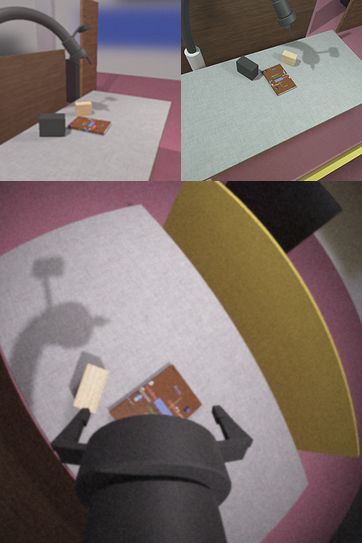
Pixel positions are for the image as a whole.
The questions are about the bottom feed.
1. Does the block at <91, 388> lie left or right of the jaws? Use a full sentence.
To grasp the block at <91, 388>, the jaws have to slide left.
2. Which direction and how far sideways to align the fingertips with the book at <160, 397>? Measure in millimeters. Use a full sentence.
The arm's lateral step to align the jaws with the book at <160, 397> is 23 millimeters to the right.
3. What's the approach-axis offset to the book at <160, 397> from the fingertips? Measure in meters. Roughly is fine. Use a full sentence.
Counting only the direction the gripper points, the book at <160, 397> is ahead of the jaw tips by 0.24 meters.
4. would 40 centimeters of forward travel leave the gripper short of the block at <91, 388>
No
